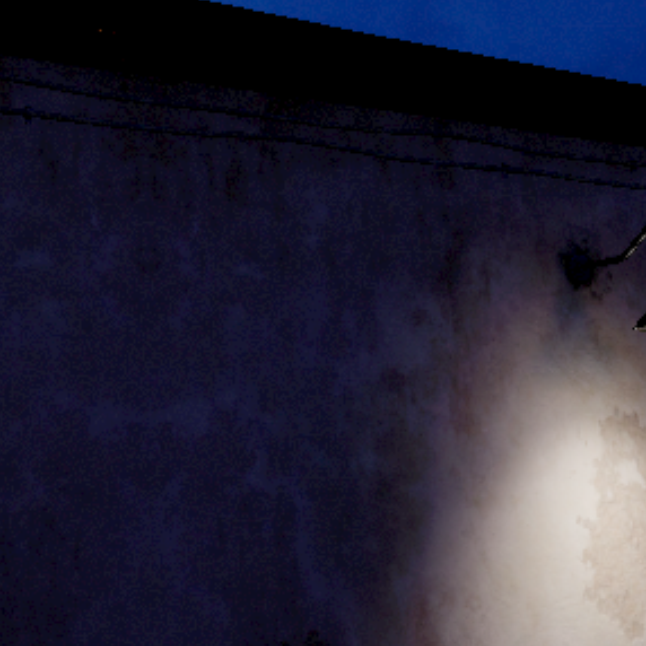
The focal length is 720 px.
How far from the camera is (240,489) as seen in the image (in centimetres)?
244

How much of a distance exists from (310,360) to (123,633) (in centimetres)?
110

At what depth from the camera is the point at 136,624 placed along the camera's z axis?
7.23ft

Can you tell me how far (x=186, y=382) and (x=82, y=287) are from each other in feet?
1.54

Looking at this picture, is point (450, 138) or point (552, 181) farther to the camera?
point (552, 181)

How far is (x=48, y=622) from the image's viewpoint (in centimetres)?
206

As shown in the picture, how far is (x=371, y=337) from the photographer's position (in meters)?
2.80

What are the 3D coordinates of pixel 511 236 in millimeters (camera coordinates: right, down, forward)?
(747, -370, 3242)

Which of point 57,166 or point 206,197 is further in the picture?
point 206,197

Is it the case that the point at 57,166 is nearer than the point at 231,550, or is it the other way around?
the point at 57,166

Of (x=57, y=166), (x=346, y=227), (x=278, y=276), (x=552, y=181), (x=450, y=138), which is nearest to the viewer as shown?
(x=57, y=166)

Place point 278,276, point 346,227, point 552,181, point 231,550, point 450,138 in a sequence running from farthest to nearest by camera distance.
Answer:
point 552,181 > point 450,138 > point 346,227 > point 278,276 > point 231,550

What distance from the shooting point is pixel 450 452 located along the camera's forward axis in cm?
293

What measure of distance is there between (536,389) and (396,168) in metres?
1.07

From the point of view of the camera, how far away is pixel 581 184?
3.50 m

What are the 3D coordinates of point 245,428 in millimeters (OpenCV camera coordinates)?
(-279, 356, 2479)

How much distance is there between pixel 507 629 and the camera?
2.97 metres

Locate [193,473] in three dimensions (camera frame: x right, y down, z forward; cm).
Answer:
(-44, 49, 236)

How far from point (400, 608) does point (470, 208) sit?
5.16 feet

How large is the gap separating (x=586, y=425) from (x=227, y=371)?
1645mm

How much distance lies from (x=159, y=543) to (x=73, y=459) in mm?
389

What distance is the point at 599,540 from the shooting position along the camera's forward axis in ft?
10.8

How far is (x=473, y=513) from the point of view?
2952 mm
